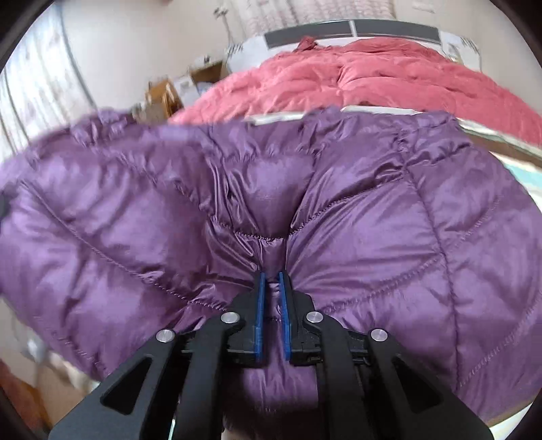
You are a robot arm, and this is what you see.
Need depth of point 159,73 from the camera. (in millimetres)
1672 mm
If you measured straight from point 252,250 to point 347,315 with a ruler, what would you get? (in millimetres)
72 mm
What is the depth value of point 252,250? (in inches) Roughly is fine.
5 in
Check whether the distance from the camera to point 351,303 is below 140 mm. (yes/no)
yes
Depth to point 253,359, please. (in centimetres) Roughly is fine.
6 cm
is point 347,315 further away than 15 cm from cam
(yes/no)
no
